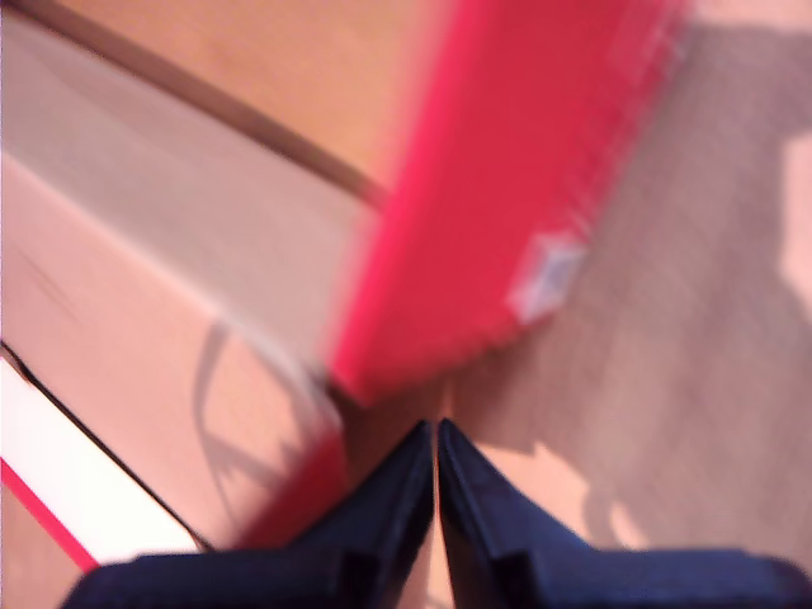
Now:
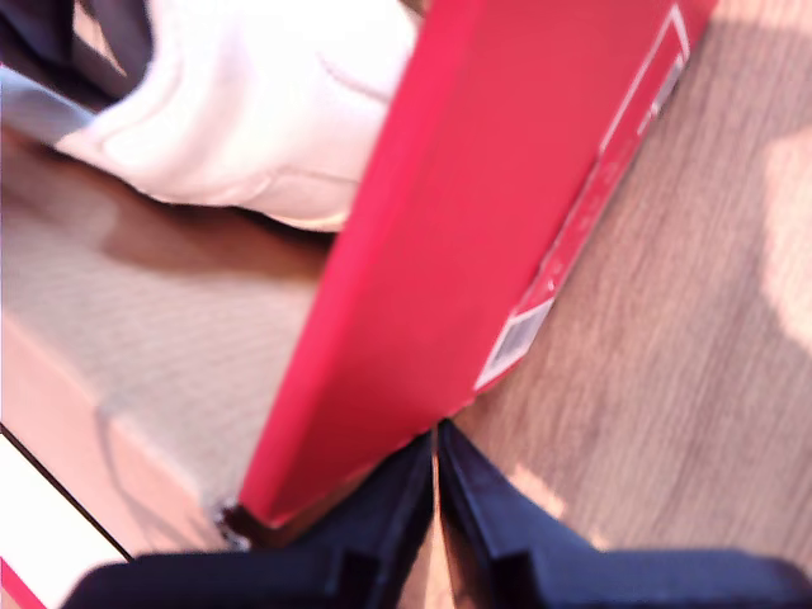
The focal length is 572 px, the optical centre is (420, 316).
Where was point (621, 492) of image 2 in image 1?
[604, 411]
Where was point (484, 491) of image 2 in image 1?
on the gripper
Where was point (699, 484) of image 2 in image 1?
[676, 400]
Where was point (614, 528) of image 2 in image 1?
[597, 444]
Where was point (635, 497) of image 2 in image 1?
[616, 415]
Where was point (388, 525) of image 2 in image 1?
on the gripper
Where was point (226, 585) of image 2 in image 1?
on the gripper
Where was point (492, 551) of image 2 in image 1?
on the gripper
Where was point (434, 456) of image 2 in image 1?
on the gripper
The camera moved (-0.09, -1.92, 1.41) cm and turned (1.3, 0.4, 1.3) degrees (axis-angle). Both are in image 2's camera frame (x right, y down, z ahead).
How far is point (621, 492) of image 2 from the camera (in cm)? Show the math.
Same point in image 1: (604, 411)
Lens distortion: small
Without the rotation = (604, 411) rotated by (-1.3, -0.4, -1.3) degrees = (603, 420)
Disparity in y = 420 − 492 = -72 px
Pixels from centre = 420 − 316 = 104 px
Depth = (focal length × move down − pixels from centre × move ahead) / disparity = (572 × (-1.92) − 104 × 1.41) / (-72) = (-1098.24 − 146.64) / (-72) = -1244.88 / (-72) = 17.3 cm
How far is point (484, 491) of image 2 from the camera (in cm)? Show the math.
Same point in image 1: it moves with the camera, so can't triangulate
Depth by eye ≈ 9.5 cm
